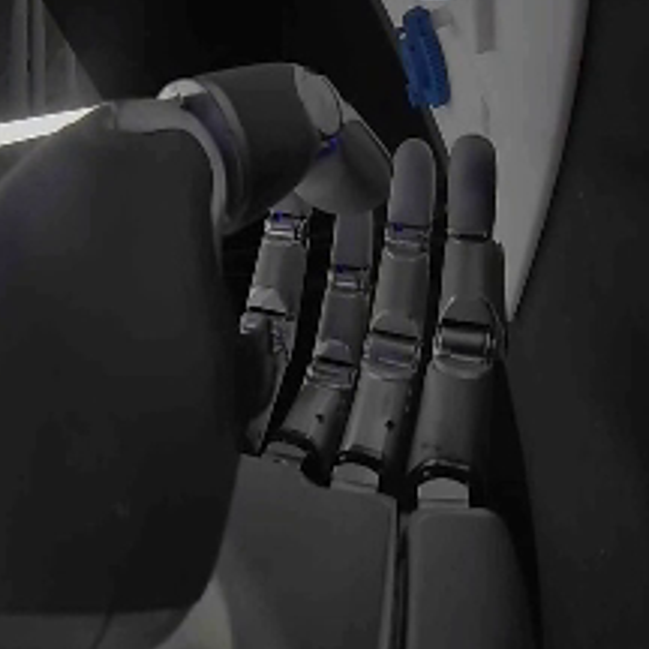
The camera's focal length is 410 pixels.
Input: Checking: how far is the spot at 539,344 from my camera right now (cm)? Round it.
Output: The camera is 24 cm from the spot at 539,344.
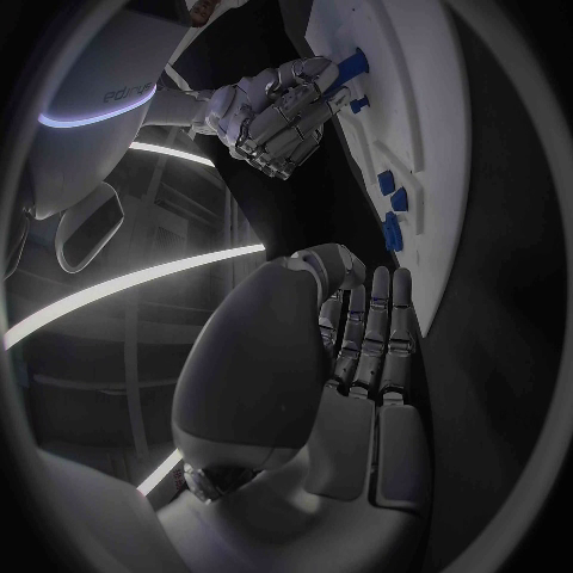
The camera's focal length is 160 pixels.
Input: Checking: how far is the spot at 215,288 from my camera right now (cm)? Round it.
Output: The camera is 229 cm from the spot at 215,288.
